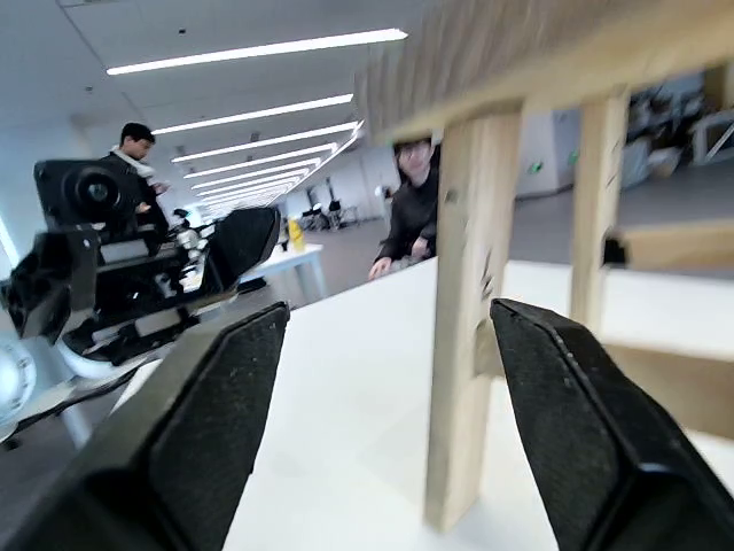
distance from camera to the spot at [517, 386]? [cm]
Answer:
8.5 cm
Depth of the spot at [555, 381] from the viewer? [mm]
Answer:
66 mm
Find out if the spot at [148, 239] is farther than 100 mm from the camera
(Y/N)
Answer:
Y
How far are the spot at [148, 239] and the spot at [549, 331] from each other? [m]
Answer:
0.248 m
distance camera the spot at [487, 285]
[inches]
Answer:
6.4 in
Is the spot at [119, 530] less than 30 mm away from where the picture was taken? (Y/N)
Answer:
N
